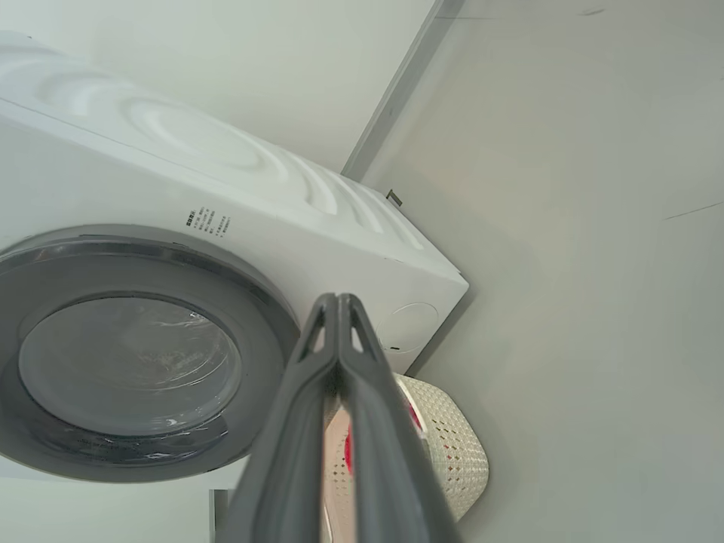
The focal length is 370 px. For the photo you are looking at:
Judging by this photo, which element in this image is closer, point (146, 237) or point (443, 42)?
point (146, 237)

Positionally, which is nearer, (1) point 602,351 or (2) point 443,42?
(1) point 602,351

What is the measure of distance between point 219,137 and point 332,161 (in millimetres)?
408

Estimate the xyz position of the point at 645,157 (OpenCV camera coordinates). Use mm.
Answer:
(360, -144, 508)

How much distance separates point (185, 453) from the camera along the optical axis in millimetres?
559

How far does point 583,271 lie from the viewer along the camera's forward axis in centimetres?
51.8

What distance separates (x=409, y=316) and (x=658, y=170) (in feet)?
1.16

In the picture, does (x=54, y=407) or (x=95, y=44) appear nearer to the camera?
(x=54, y=407)

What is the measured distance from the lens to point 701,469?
338mm

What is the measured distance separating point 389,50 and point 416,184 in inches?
12.06

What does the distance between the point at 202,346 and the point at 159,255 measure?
0.20 m

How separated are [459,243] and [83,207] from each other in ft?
2.02

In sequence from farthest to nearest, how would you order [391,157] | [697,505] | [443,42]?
[391,157], [443,42], [697,505]

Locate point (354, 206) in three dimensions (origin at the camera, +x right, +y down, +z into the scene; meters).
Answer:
(-0.017, -0.118, 0.680)

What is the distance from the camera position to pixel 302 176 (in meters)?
0.69

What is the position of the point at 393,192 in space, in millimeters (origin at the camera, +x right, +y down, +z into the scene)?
(79, -211, 1020)

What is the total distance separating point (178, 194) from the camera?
1.274 feet

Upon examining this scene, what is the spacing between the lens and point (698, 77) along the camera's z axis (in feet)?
1.60

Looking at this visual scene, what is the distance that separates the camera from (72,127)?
0.36m

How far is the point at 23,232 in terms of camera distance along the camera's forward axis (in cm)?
35.2

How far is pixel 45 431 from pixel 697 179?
90.7 cm

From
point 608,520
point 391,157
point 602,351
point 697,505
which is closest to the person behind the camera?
point 697,505

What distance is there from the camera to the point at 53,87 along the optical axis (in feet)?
1.41
